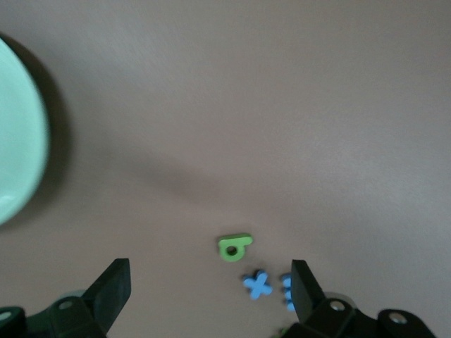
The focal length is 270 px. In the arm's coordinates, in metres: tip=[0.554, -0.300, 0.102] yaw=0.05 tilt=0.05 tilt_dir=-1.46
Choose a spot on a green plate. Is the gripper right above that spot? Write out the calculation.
Green plate: at (24, 126)
Where the gripper would land: (217, 220)
Error right in the picture ≈ -0.173 m
Error up in the picture ≈ 0.095 m
Picture right, in the arm's axes = (cos(yaw), sin(yaw)) = (cos(0.05), sin(0.05)) = (0.999, 0.050)
Picture up, in the arm's axes = (-sin(yaw), cos(yaw)) = (-0.050, 0.999)
Move = error right · picture right + error up · picture up = -0.173 · (0.999, 0.050) + 0.095 · (-0.050, 0.999) = (-0.178, 0.086) m
New position = tip + move = (0.554, -0.300) + (-0.178, 0.086) = (0.376, -0.214) m
Distance to move = √((-0.178)² + 0.086²) = 0.198 m
Lined up (within 0.02 m)? 0.198 ≥ 0.02, so no
